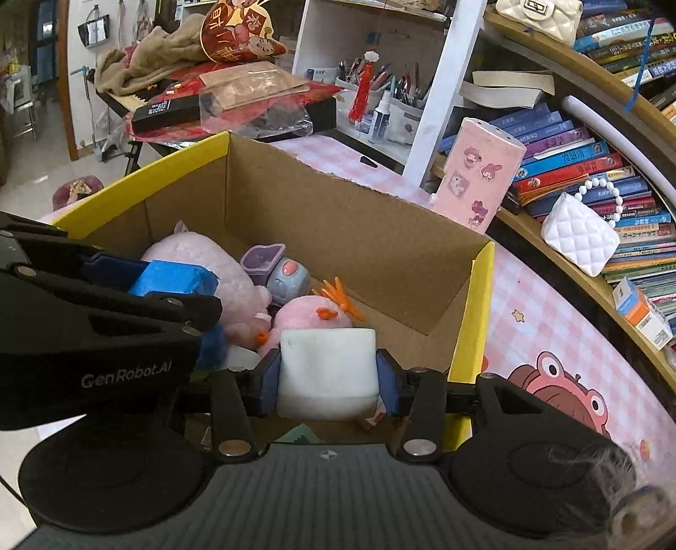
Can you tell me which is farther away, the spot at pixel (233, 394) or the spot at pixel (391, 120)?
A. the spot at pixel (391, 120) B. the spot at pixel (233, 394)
A. the spot at pixel (391, 120)
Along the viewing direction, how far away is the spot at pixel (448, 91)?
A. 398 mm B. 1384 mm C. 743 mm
A. 398 mm
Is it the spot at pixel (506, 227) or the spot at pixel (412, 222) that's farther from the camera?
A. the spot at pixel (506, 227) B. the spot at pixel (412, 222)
A. the spot at pixel (506, 227)
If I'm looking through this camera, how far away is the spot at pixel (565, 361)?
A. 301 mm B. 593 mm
A. 301 mm
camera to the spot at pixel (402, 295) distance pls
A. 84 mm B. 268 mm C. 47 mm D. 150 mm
B. 268 mm
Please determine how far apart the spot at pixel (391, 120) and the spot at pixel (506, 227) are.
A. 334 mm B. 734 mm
A. 334 mm
